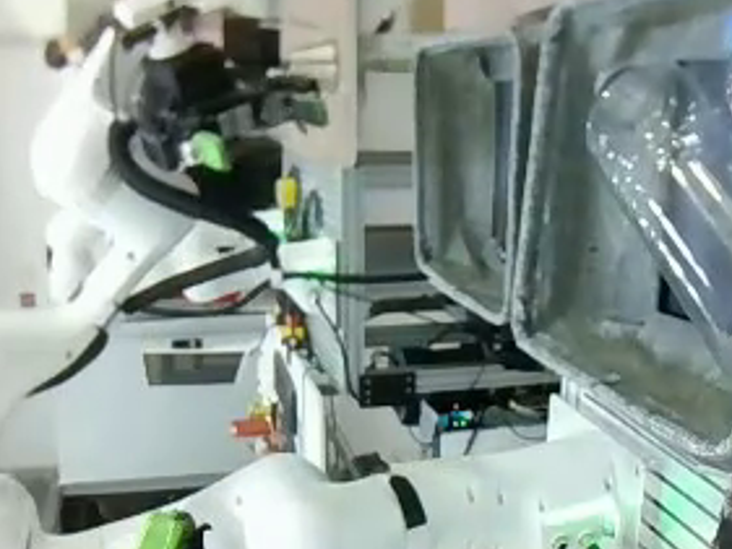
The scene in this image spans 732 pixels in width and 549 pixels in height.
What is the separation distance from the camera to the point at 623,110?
1.999 ft

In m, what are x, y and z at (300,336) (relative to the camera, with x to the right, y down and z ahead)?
(-0.174, 0.165, 2.513)

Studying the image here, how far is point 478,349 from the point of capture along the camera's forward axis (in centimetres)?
232.9

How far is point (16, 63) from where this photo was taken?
484.5cm

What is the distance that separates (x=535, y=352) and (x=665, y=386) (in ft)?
0.337

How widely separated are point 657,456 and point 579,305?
34.6 centimetres

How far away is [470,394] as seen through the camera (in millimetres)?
2119

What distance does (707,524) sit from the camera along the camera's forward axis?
2.636 feet

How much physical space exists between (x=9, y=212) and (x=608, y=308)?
478.6 cm

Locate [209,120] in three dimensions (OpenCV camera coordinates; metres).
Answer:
(-0.132, -0.129, 0.784)

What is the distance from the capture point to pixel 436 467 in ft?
3.138

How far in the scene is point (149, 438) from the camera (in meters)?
4.874

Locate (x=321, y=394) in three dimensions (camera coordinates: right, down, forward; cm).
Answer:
(-11.2, 29.7, 234.4)

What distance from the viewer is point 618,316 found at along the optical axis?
2.020ft

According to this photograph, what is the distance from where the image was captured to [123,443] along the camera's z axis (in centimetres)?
487.5

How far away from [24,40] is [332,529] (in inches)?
186.53
